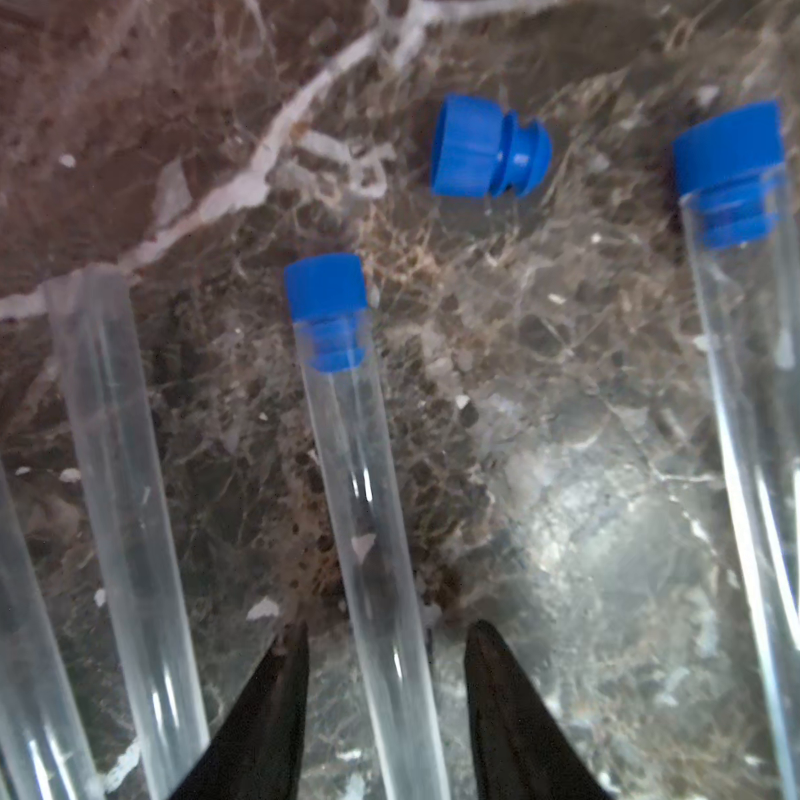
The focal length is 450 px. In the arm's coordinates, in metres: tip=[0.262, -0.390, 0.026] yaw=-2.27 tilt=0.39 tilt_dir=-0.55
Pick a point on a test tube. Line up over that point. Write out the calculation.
Test tube: pixel (368, 527)
Going straight down, the gripper lands at: (382, 616)
Gap right in the picture ≈ -0.004 m
Gap up in the picture ≈ 0.020 m
Picture right, in the arm's axes = (cos(yaw), sin(yaw)) = (cos(-2.27), sin(-2.27)) = (-0.644, -0.765)
Picture up, in the arm's axes = (-sin(yaw), cos(yaw)) = (0.765, -0.644)
Move = gap right · picture right + gap up · picture up = -0.004 · (-0.644, -0.765) + 0.020 · (0.765, -0.644) = (0.018, -0.010) m
New position = tip + move = (0.262, -0.390) + (0.018, -0.010) = (0.280, -0.400) m
Distance to move = √(0.018² + (-0.010)²) = 0.021 m
Already lined up (within 0.02 m)? 0.021 ≥ 0.02, so no
